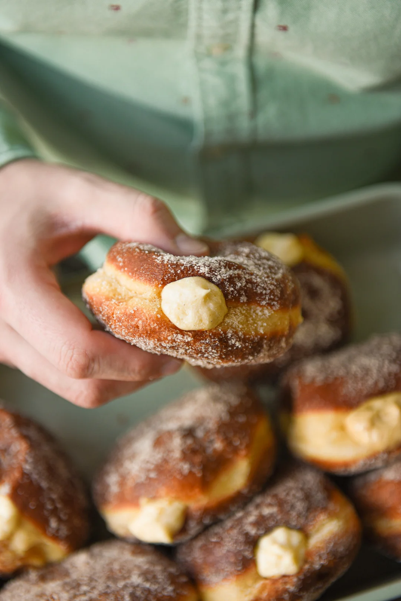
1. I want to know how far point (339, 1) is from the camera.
13.4 in
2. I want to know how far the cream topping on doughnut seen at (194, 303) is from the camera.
11.4 in
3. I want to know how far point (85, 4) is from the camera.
13.7 in
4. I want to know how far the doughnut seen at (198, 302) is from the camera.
11.4 in
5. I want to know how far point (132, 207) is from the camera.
13.8 in
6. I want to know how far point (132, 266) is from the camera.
12.3 in
